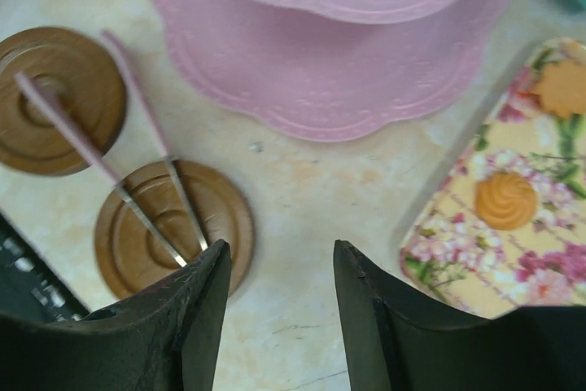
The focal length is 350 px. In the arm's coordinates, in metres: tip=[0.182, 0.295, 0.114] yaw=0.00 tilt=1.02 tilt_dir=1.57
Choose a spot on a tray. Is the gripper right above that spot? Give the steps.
Tray: at (469, 244)
Going straight down, the gripper lands at: (285, 248)
Error right in the picture ≈ 0.129 m
Error up in the picture ≈ 0.003 m
Picture right, in the arm's axes = (cos(yaw), sin(yaw)) = (cos(0.00), sin(0.00)) = (1.000, 0.000)
Picture up, in the arm's axes = (-sin(yaw), cos(yaw)) = (0.000, 1.000)
Move = error right × picture right + error up × picture up = 0.129 × (1.000, 0.000) + 0.003 × (0.000, 1.000) = (0.129, 0.003) m
Target = tip + move = (0.182, 0.295) + (0.129, 0.003) = (0.311, 0.298) m
Length of the move = √(0.129² + 0.003²) = 0.129 m
Lined up (within 0.02 m)? 0.129 ≥ 0.02, so no
